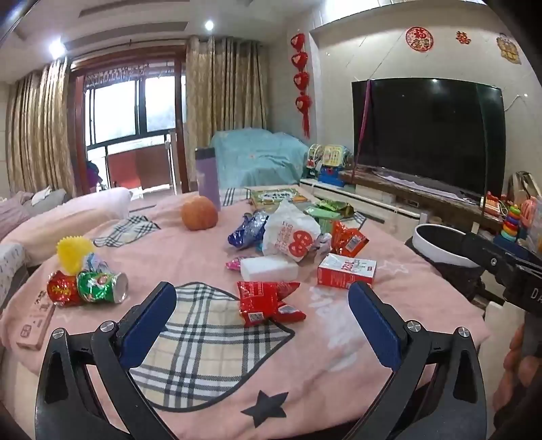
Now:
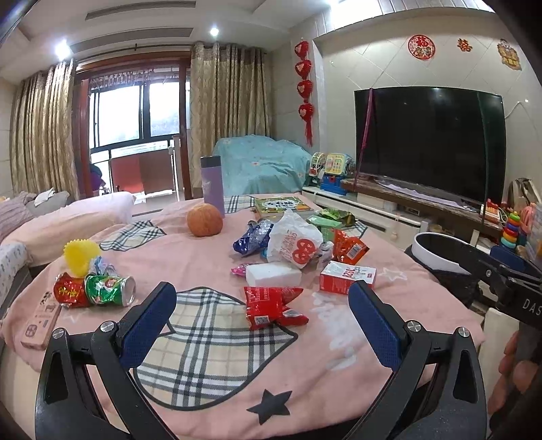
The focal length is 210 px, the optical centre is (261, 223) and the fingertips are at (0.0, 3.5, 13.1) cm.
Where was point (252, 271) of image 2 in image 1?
[247, 265]
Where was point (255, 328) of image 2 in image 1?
[249, 325]
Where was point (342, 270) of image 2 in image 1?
[341, 263]
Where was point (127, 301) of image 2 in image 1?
[119, 298]
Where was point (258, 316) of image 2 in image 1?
[253, 313]
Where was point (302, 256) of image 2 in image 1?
[299, 248]
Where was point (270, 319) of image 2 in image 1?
[265, 316]
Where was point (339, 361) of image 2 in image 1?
[338, 360]
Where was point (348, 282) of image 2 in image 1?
[347, 275]
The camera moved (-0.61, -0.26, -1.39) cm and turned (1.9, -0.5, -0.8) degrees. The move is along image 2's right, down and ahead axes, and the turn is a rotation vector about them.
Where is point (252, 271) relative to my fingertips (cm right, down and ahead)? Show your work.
Match in image 1: (247, 265)
Lens distortion: small
Corrected for the turn = (247, 265) rotated by (-1.9, 0.5, 0.8) degrees = (248, 272)
Parallax in x = 248 - 252 = -4 px, too small to triangulate
Depth by eye ≈ 31.5 cm
Right of the camera = (x - centre x) * depth / focal length = (252 - 261) * 31.5 / 210 = -1.4 cm
Down from the camera = (y - centre y) * depth / focal length = (271 - 223) * 31.5 / 210 = 7.2 cm
Offset = (right, down, depth) - fingertips = (-1.4, 7.2, 31.5) - (0.0, 3.5, 13.1) = (-1.4, 3.7, 18.4) cm
Between the fingers? no
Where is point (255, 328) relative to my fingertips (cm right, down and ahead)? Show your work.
Match in image 1: (249, 325)
Lens distortion: small
Corrected for the turn = (249, 325) rotated by (-1.9, 0.5, 0.8) degrees = (249, 334)
Parallax in x = 249 - 255 = -6 px, too small to triangulate
Depth by eye ≈ 23.6 cm
Right of the camera ≈ -0.7 cm
Down from the camera ≈ 12.9 cm
Offset = (right, down, depth) - fingertips = (-0.7, 12.9, 23.6) - (0.0, 3.5, 13.1) = (-0.7, 9.4, 10.5) cm
Between the fingers? no
